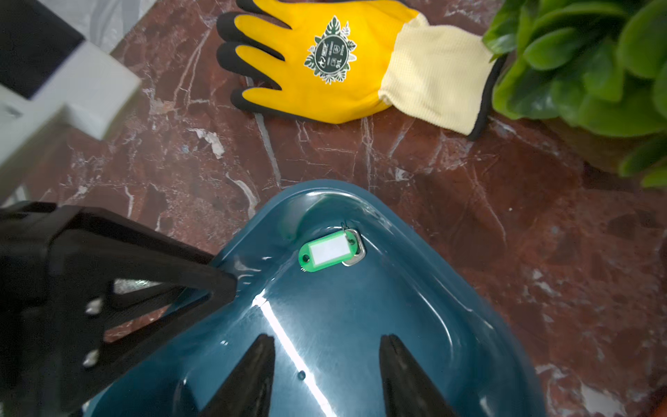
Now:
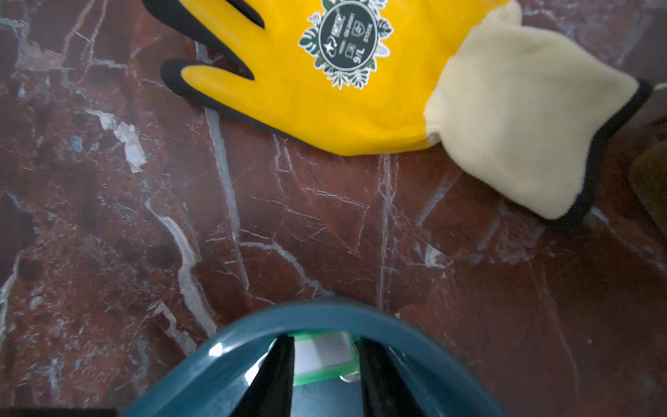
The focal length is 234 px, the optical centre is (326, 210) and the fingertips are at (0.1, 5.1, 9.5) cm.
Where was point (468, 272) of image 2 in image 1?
[424, 180]
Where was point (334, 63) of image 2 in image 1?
[325, 70]
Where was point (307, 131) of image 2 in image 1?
[314, 112]
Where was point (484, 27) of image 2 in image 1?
[403, 32]
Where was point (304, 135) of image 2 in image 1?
[313, 115]
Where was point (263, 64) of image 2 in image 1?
[285, 80]
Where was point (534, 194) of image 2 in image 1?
[452, 119]
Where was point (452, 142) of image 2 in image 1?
[396, 99]
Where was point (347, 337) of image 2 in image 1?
[344, 238]
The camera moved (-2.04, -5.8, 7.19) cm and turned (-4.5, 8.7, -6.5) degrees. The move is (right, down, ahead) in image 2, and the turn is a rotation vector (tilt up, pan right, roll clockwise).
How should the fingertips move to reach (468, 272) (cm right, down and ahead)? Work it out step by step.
Same point in image 1: (424, 180)
Lens distortion: small
Without the rotation = (424, 180) rotated by (4.5, -8.7, 6.5) degrees = (389, 172)
Parallax in y = 172 - 272 = -100 px
Pixels from centre = 172 - 210 = -38 px
Depth = (focal length · move down - pixels from centre · move ahead) / parallax = (234 · (-5.8) - (-38) · 7.19) / (-100) = (-1357.2 - (-273.22)) / (-100) = -1083.98 / (-100) = 10.8 cm
Right of the camera ≈ 6.5 cm
Down from the camera ≈ 2.7 cm
From the fingertips = (right, down, depth) - fingertips = (6.5, 2.7, 10.8) - (0.1, 5.1, 9.5) = (6.4, -2.4, 1.3) cm
Between the fingers? no
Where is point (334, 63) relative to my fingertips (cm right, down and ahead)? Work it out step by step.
Same point in image 1: (325, 70)
Lens distortion: small
Without the rotation = (325, 70) rotated by (4.5, -8.7, 6.5) degrees = (306, 41)
Parallax in x = 306 - 334 = -28 px
Pixels from centre = 306 - 326 = -20 px
Depth = (focal length · move right - pixels from centre · move ahead) / parallax = (234 · (-2.04) - (-20) · 7.19) / (-28) = (-477.36 - (-143.8)) / (-28) = -333.56 / (-28) = 11.9 cm
Right of the camera ≈ 0.4 cm
Down from the camera ≈ -7.0 cm
From the fingertips = (right, down, depth) - fingertips = (0.4, -7.0, 11.9) - (0.1, 5.1, 9.5) = (0.3, -12.1, 2.4) cm
Between the fingers? no
